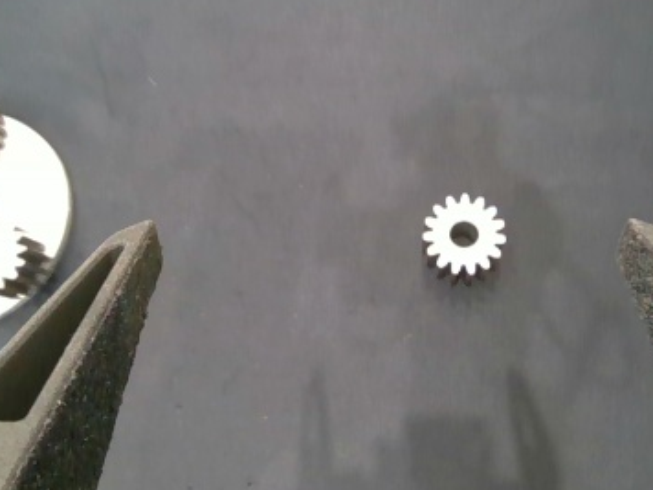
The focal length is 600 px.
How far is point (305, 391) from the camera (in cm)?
32.4
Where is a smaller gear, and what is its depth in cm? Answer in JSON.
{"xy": [463, 235], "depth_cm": 33.1}
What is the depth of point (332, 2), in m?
0.375
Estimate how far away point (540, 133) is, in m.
0.339
